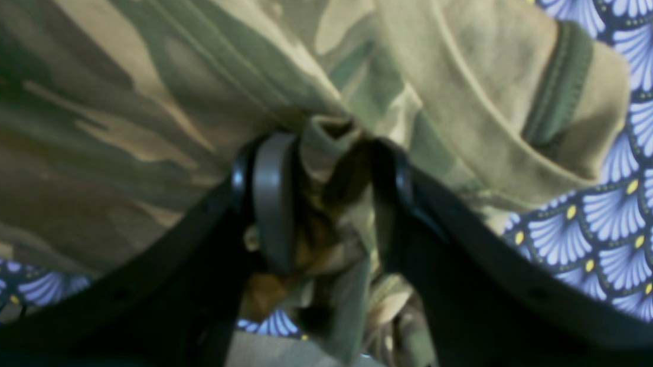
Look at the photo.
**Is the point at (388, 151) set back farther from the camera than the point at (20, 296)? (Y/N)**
N

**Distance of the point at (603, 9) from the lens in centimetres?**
12.3 cm

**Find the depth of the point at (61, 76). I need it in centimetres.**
9.0 cm

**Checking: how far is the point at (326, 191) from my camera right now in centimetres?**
9.7 cm

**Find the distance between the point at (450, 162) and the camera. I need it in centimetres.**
10.0 cm

